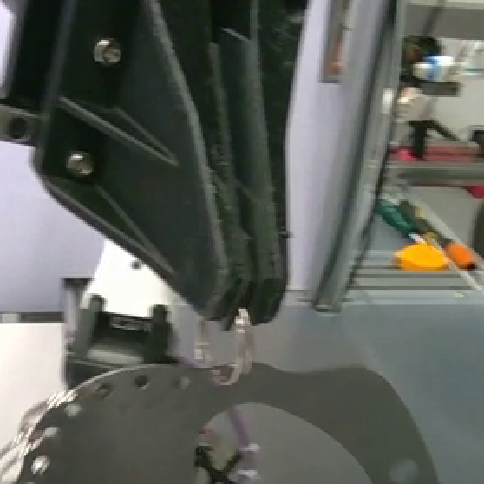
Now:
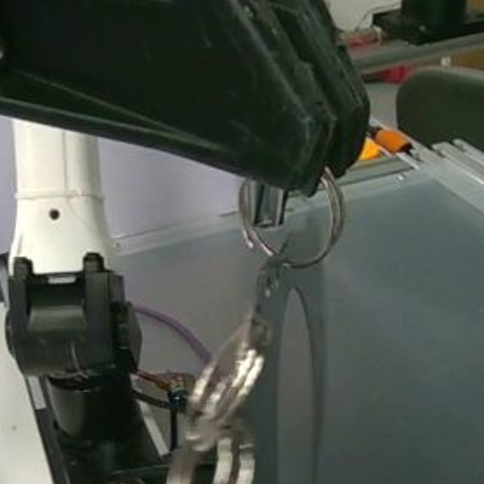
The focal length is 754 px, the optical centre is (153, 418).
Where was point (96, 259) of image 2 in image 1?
[161, 311]
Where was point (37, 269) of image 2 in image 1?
[107, 308]
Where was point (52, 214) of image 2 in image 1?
[133, 264]
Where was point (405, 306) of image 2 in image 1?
[432, 417]
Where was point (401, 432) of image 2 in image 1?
out of view
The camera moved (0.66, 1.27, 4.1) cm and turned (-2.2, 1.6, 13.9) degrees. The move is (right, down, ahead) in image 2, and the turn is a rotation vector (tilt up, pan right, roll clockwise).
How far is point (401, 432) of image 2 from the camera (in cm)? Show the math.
In image 1: out of view, so can't triangulate
Depth by eye ≈ 56.1 cm
